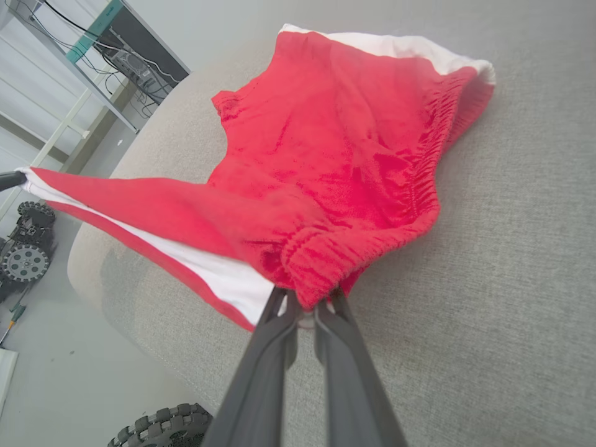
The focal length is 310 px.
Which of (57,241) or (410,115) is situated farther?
(57,241)

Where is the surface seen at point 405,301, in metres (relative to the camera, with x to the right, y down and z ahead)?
(0.061, 0.044, 0.170)

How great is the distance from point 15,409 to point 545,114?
1.742 meters

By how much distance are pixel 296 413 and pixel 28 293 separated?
81.30 inches

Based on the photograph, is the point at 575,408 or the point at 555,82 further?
the point at 555,82

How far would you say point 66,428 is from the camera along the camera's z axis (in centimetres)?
87.3

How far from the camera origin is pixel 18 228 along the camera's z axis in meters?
1.646

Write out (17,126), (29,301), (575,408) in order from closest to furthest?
(575,408) → (29,301) → (17,126)

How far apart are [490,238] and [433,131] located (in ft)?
0.225

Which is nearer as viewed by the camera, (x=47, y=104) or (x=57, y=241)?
(x=57, y=241)

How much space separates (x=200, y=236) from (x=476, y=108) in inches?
7.20

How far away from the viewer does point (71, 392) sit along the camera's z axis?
94.9 centimetres

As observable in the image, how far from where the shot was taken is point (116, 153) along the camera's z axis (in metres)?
1.922

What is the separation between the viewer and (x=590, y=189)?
0.470 feet

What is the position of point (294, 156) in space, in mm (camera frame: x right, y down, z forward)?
(-3, -51, 239)

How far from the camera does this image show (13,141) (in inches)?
79.85

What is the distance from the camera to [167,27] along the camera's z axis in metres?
0.977

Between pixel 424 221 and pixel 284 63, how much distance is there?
255 millimetres

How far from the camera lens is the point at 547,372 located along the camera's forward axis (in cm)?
12.2

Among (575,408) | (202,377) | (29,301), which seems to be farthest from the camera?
(29,301)

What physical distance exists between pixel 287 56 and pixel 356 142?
19.2 centimetres

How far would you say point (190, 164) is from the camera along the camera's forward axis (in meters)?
0.399

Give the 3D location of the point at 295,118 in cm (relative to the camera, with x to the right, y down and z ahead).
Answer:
(-0.2, -8.8, 26.6)
